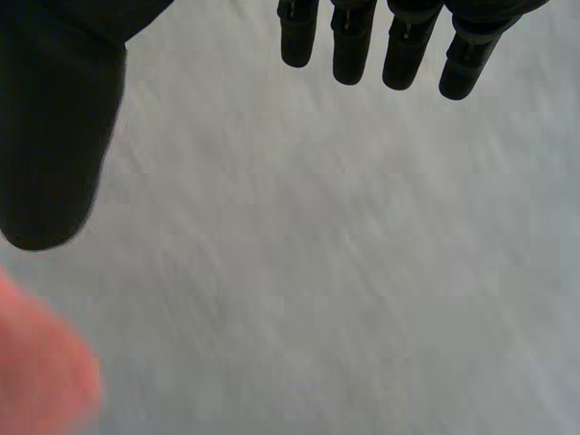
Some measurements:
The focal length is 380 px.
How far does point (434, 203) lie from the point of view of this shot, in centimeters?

Close to 71.2 centimetres.

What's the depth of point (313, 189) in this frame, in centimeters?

Its depth is about 64.4 centimetres.

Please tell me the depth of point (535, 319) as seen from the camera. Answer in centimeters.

The camera is 81.2 centimetres from point (535, 319).

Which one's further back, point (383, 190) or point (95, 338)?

Point (383, 190), it's more distant.

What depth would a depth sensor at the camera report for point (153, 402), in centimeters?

Depth: 61.9 centimetres.

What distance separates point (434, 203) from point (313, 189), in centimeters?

It's about 24.1 centimetres.

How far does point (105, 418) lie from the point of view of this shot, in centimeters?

Its depth is about 60.2 centimetres.

